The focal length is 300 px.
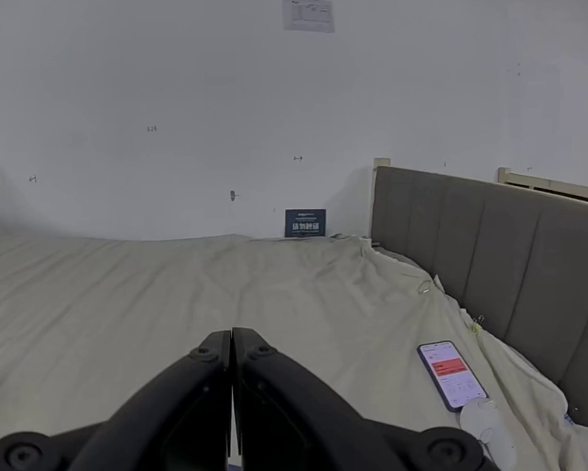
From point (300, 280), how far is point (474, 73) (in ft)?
4.562

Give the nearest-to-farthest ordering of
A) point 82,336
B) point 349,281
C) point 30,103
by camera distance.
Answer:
1. point 82,336
2. point 349,281
3. point 30,103

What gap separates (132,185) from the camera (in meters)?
1.113

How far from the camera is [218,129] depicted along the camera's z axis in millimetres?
1122

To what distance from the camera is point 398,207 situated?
38.93 inches

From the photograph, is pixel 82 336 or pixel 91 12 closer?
pixel 82 336

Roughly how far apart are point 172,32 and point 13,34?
2.920 feet

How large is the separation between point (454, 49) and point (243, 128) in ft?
3.769

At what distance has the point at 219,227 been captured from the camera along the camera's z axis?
1.230 m

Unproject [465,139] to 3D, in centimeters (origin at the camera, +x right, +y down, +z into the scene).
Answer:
(88.6, -45.0, 132.1)

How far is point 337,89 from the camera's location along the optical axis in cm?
116.1

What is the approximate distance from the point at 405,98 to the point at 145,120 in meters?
1.148

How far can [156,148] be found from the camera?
109.4 centimetres

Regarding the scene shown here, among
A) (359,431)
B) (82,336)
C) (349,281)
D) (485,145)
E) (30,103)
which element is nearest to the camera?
(359,431)

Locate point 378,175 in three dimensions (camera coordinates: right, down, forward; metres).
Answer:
(0.343, -0.228, 1.155)

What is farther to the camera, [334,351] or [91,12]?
[91,12]

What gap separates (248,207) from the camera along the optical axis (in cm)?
123.0

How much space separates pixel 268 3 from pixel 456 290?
4.103 feet

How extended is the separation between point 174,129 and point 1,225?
1.094 meters

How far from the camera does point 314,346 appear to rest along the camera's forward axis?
0.549m

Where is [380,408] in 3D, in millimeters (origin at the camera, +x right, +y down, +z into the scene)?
(140, 263, 403)

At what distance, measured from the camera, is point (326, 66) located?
112.5cm

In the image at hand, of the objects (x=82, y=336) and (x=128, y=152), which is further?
(x=128, y=152)
